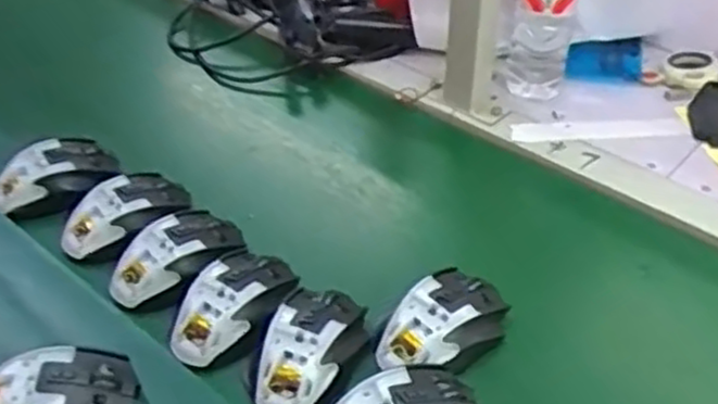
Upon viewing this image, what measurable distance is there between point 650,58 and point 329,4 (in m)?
0.41

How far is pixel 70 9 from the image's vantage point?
1288mm

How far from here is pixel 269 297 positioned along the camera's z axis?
2.046ft

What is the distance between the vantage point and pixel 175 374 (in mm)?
603

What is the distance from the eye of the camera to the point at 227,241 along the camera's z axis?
0.68 meters

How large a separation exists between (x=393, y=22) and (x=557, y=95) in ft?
0.74

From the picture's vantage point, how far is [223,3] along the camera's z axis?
1.06 metres

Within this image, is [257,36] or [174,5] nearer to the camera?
[257,36]

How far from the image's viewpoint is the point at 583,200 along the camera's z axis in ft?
2.45

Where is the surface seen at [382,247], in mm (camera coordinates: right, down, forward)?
(23, 43, 759)

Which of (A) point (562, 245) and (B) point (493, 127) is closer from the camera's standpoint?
(A) point (562, 245)

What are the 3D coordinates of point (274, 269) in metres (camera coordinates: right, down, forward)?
(-0.071, 0.056, 0.658)

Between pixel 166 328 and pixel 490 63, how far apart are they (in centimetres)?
47.1

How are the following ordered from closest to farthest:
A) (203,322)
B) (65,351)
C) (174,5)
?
(65,351) → (203,322) → (174,5)

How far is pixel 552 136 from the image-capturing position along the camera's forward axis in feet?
2.74

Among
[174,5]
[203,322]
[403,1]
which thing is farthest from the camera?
[174,5]

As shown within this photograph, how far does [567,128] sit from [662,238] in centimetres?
17.6

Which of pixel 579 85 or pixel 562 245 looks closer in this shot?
pixel 562 245

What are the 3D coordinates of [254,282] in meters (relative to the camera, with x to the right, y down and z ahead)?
(-0.083, 0.064, 0.630)

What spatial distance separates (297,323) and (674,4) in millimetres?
611

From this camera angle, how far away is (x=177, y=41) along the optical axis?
1023mm

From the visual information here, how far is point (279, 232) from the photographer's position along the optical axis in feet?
2.52

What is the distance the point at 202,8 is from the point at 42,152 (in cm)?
37.8
